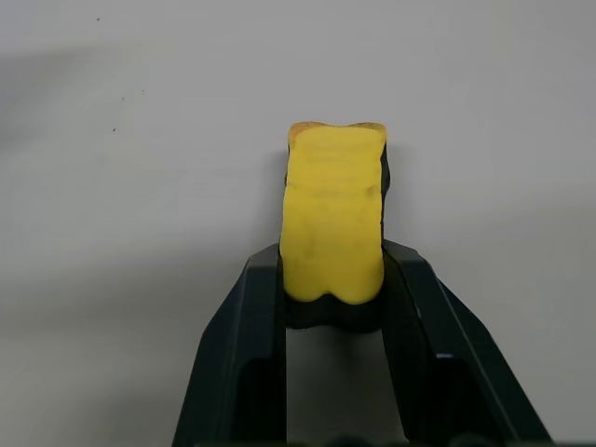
Edge to edge, how wide is the eraser? A rough figure will do.
1 in
